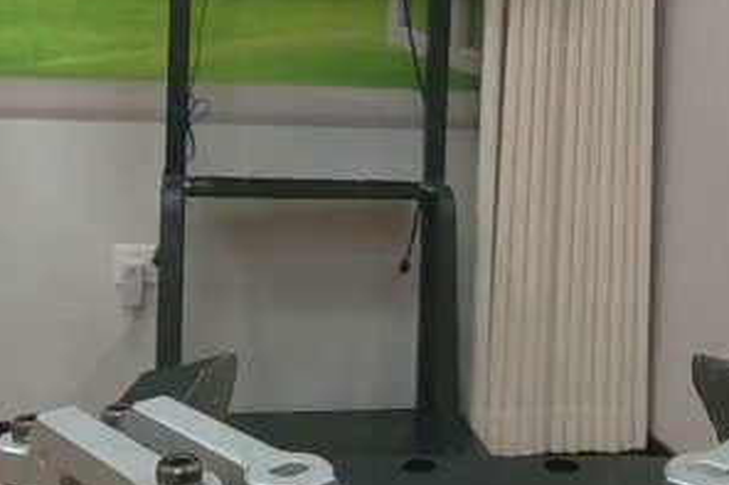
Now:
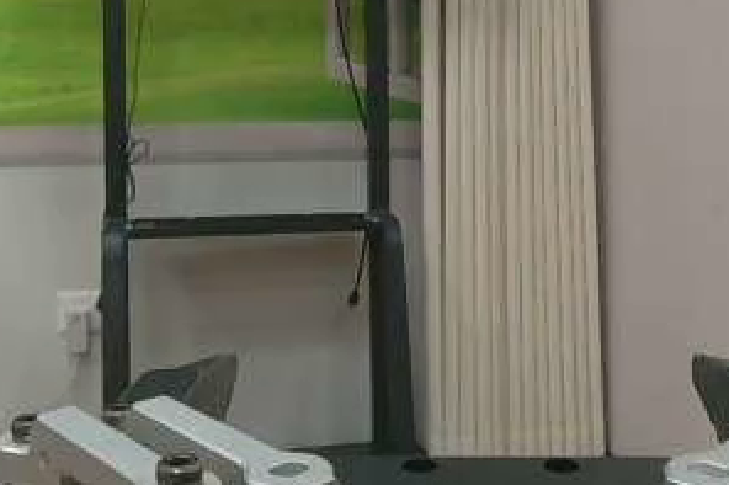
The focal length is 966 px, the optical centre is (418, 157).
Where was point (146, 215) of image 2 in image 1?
[204, 173]
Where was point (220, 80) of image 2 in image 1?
[282, 42]
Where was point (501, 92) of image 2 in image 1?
[561, 67]
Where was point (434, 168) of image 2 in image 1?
[491, 141]
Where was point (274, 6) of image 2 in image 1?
out of view
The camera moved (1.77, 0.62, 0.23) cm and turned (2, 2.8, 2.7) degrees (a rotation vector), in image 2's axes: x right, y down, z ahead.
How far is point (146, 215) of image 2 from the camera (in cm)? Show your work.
In image 1: (204, 173)
Lens distortion: small
Corrected for the turn = (204, 173) rotated by (-2, -2.8, -2.7) degrees = (155, 218)
Shift in x = 155 - 146 = 9 px, too small to triangulate
Estimated depth ≈ 197.4 cm
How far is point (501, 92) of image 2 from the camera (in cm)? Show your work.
In image 1: (561, 67)
Lens distortion: small
Corrected for the turn = (561, 67) rotated by (-2, -2.8, -2.7) degrees = (509, 96)
Shift in x = 509 - 501 = 8 px, too small to triangulate
Estimated depth ≈ 197.4 cm
